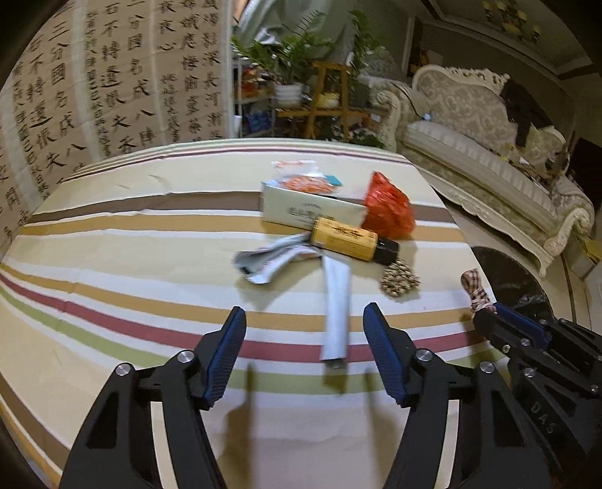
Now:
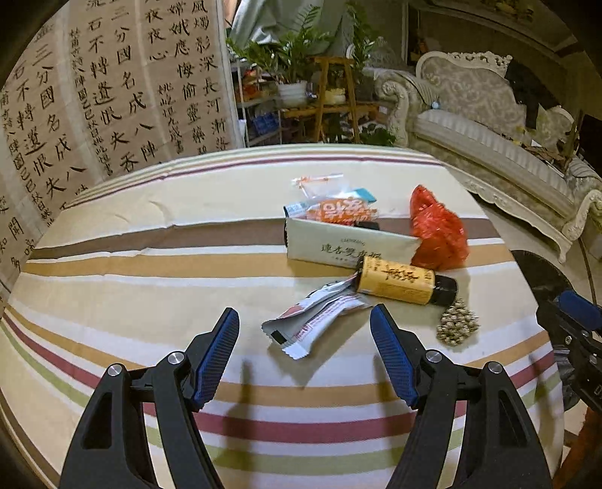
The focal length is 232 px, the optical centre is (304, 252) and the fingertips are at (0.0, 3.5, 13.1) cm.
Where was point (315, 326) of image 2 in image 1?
[274, 262]
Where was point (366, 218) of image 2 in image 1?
[327, 193]
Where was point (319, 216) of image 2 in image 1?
[288, 186]
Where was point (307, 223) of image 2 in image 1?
[276, 189]
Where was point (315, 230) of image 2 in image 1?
[283, 195]
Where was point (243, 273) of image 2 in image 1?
[224, 229]
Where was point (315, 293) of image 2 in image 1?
[277, 241]
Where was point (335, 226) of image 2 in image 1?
[298, 193]
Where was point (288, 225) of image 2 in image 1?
[264, 192]
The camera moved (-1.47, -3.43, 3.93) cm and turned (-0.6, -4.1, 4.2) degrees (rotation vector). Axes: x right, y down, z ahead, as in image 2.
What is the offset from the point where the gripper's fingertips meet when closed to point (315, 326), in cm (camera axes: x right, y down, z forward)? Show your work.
In image 1: (274, 262)
Lens distortion: small
Without the rotation = (274, 262) rotated by (0.6, 4.1, -4.2) degrees = (291, 261)
Parallax in y = 261 - 326 = -65 px
Pixels from centre = 261 - 252 = 9 px
Depth = (focal length * move down - pixels from centre * move ahead) / parallax = (232 * (-3.43) - 9 * 3.93) / (-65) = (-795.76 - 35.37) / (-65) = -831.13 / (-65) = 12.8 cm
Right of the camera = (x - centre x) * depth / focal length = (315 - 304) * 12.8 / 232 = 0.6 cm
Down from the camera = (y - centre y) * depth / focal length = (326 - 252) * 12.8 / 232 = 4.1 cm
Offset = (right, down, depth) - fingertips = (0.6, 4.1, 12.8) - (0.0, 3.5, 13.1) = (0.6, 0.6, -0.3) cm
If I closed now, would that point be between the fingertips? yes
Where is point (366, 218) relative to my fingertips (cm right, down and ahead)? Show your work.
In image 1: (327, 193)
Lens distortion: too large to triangulate
Depth by eye ≈ 16.2 cm
Right of the camera ≈ 4.5 cm
Down from the camera ≈ -2.5 cm
Offset = (right, down, depth) - fingertips = (4.5, -2.5, 16.2) - (0.0, 3.5, 13.1) = (4.5, -6.0, 3.1) cm
If I closed now, would that point be between the fingertips? no
